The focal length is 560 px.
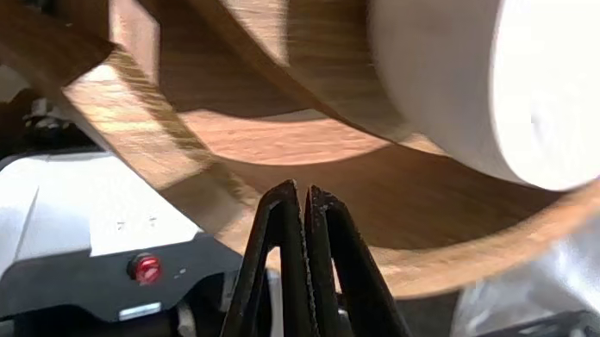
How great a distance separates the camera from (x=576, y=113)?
0.131 meters

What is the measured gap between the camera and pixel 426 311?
2.628 ft

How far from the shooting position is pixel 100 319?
1.965 ft

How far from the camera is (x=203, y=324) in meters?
0.671

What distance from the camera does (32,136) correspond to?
0.468 metres

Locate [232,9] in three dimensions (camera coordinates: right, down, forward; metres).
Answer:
(-0.016, -0.038, 0.138)

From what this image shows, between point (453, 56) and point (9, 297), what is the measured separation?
18.75 inches

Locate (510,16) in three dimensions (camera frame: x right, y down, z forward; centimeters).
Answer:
(3.8, -2.8, 10.9)

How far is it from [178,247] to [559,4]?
0.497 m

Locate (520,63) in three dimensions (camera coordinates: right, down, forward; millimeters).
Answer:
(43, -20, 115)

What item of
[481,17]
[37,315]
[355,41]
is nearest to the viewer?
[481,17]

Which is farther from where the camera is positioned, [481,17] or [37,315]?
[37,315]

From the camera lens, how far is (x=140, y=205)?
0.518 metres

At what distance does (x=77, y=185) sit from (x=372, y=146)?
1.043ft

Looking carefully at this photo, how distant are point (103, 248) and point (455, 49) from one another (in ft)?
1.504

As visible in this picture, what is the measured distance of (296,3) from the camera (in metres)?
0.146

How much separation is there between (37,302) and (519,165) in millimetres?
480

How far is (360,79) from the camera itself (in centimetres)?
16.6

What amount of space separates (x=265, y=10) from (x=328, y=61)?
24mm

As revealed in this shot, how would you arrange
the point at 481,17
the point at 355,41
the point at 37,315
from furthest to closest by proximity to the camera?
1. the point at 37,315
2. the point at 355,41
3. the point at 481,17

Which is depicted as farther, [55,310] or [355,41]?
[55,310]

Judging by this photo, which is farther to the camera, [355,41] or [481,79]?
[355,41]

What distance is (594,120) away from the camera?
5.38 inches
